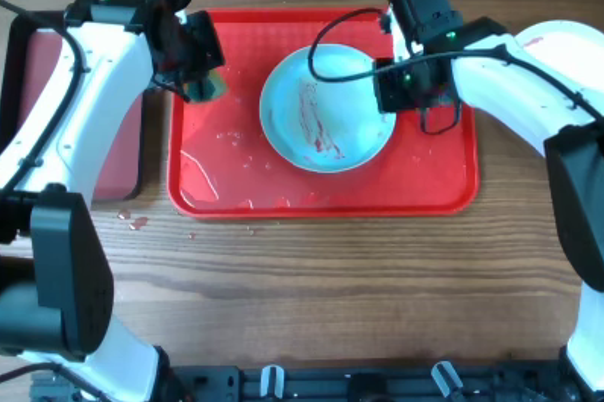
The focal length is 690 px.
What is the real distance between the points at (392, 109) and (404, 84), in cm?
3.5
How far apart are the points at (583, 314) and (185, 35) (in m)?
0.476
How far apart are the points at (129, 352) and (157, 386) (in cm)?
7.9
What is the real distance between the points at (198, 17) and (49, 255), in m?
0.393
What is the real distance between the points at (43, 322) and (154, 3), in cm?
27.7
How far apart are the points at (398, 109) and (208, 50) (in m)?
0.237
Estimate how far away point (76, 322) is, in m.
0.453
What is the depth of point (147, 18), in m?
0.582
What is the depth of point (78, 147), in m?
0.480
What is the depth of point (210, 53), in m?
0.768
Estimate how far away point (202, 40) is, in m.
0.769
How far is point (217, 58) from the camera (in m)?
0.767
